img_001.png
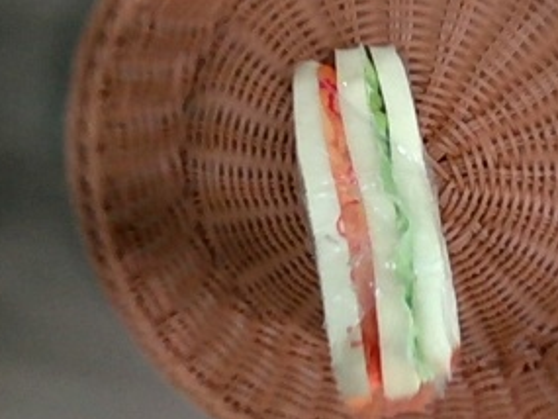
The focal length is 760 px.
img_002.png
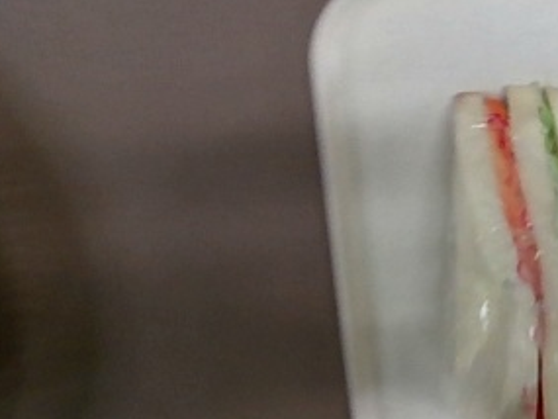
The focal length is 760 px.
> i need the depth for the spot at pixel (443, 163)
31.0 centimeters
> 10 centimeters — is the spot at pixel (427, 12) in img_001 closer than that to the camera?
Nope
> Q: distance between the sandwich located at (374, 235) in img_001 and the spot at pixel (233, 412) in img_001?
13.6 centimeters
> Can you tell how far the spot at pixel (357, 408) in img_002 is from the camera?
35.1 centimeters
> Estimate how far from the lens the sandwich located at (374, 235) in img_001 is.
28.2 centimeters
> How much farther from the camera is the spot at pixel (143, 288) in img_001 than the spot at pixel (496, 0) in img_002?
8.6 centimeters
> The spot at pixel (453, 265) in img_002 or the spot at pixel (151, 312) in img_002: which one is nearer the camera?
The spot at pixel (453, 265) in img_002
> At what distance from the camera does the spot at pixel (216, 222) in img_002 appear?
35.0 centimeters
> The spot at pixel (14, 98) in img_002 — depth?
36.3 centimeters
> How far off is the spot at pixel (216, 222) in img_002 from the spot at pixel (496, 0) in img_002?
15.4 centimeters
